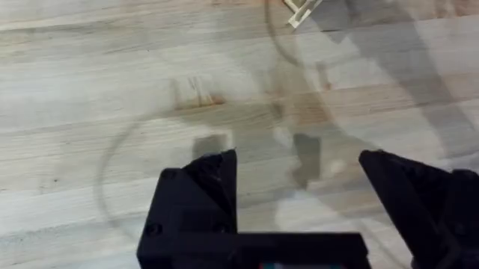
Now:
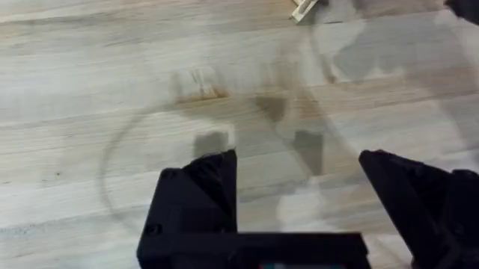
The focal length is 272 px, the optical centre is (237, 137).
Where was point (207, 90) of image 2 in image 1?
[205, 97]
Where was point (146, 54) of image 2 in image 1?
[144, 61]
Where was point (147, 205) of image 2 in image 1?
[146, 210]
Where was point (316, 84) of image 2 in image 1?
[312, 90]
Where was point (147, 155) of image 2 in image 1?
[145, 162]
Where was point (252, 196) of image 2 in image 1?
[250, 202]
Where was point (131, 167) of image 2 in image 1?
[129, 174]
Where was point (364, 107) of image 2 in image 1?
[360, 113]
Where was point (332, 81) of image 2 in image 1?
[328, 88]
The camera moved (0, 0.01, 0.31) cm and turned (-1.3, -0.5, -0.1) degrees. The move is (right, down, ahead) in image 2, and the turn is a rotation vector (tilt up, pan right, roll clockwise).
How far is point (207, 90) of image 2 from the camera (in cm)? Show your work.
Same point in image 1: (205, 97)
Lens distortion: small
With the camera's turn undone = (205, 97) rotated by (1.3, 0.5, 0.1) degrees = (207, 91)
Shift in y = 91 − 90 = 1 px, too small to triangulate
Depth ≈ 39.6 cm
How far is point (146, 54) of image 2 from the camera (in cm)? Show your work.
Same point in image 1: (144, 61)
Lens distortion: small
With the camera's turn undone = (144, 61) rotated by (1.3, 0.5, 0.1) degrees = (146, 54)
Shift in x = 146 − 146 = 0 px, too small to triangulate
Depth ≈ 38.6 cm
